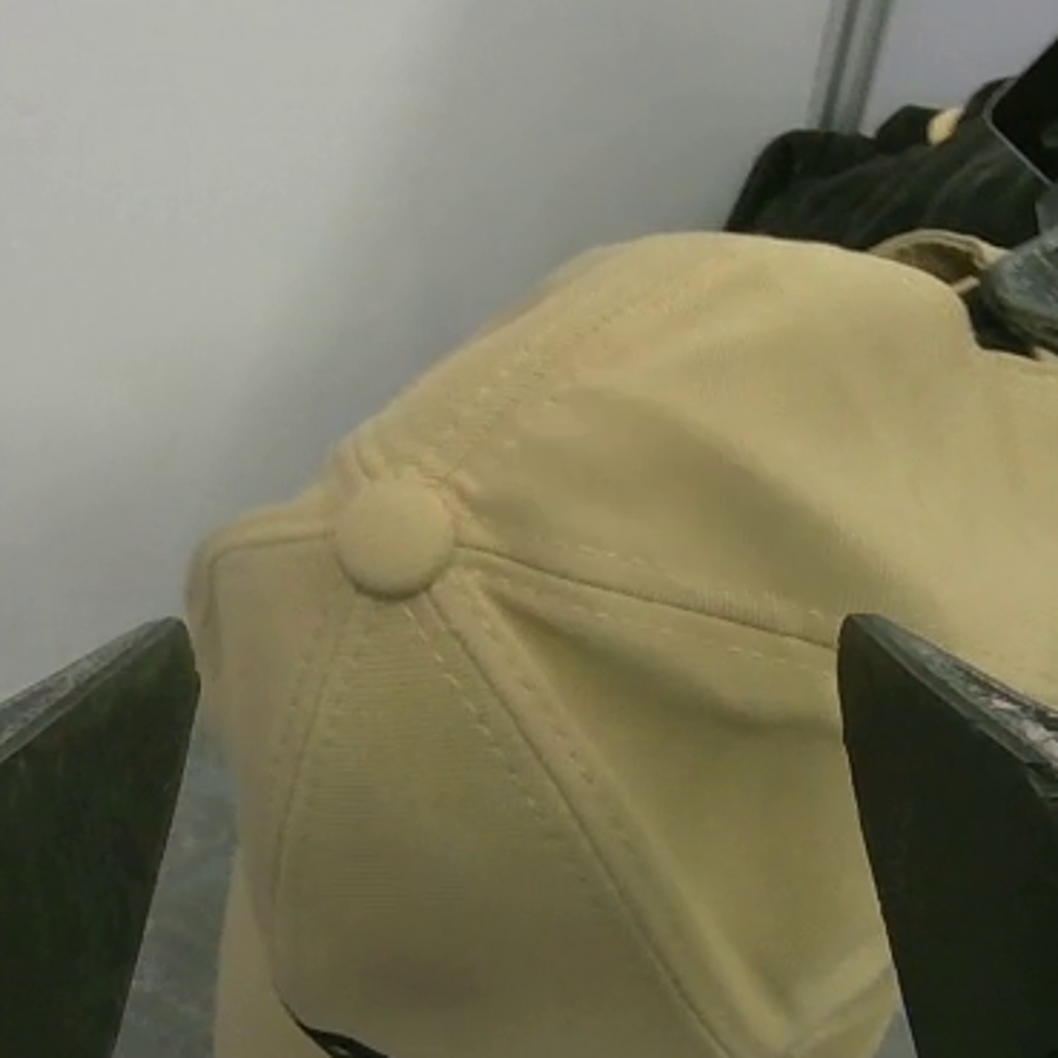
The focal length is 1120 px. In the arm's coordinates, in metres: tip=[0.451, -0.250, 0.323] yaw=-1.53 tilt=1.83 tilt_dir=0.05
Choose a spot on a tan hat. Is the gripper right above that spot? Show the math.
Tan hat: pixel (557, 941)
Where the gripper would land: (507, 719)
Gap right in the picture ≈ 0.009 m
Gap up in the picture ≈ -0.010 m
Picture right, in the arm's axes = (cos(yaw), sin(yaw)) = (cos(-1.53), sin(-1.53)) = (0.041, -0.999)
Picture up, in the arm's axes = (-sin(yaw), cos(yaw)) = (0.999, 0.041)
Move = gap right * picture right + gap up * picture up = 0.009 * (0.041, -0.999) + (-0.010) * (0.999, 0.041) = (-0.010, -0.009) m
Target = tip + move = (0.451, -0.250) + (-0.010, -0.009) = (0.441, -0.259) m
Distance to move = sqrt((-0.010)^2 + (-0.009)^2) = 0.013 m
Lined up (within 0.02 m)? 0.013 < 0.02, so yes
